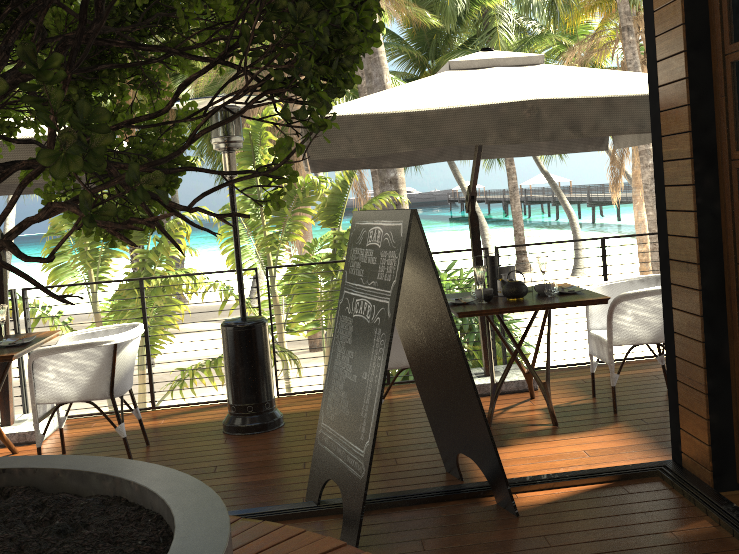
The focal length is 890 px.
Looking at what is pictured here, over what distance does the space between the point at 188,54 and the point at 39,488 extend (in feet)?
4.54

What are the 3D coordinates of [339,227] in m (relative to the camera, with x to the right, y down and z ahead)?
(-0.39, -0.65, 11.67)

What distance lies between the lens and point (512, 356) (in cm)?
557

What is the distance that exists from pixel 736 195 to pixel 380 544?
2122mm

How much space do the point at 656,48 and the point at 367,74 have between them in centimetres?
881

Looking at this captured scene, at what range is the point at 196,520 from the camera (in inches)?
71.0

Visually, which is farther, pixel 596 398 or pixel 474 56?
pixel 596 398

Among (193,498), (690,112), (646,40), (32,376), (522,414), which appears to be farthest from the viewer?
(522,414)

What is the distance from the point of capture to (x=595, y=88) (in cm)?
457

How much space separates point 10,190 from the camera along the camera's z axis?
659cm

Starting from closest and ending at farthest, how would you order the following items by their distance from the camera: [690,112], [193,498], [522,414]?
1. [193,498]
2. [690,112]
3. [522,414]

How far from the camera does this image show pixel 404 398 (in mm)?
6351

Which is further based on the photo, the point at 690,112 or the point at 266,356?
the point at 266,356

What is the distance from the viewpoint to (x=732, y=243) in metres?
3.78

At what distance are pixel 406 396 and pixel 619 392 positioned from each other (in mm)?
1494

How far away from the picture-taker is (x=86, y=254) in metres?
11.7

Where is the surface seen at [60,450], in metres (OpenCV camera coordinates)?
(-1.97, 1.10, 5.80)

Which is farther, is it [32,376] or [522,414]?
[522,414]

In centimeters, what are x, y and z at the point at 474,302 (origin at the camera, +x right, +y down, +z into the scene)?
(65, 16, 548)

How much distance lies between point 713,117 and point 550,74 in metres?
1.34

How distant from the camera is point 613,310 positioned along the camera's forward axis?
211 inches

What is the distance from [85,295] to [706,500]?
44.2 meters

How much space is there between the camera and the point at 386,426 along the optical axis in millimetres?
5640
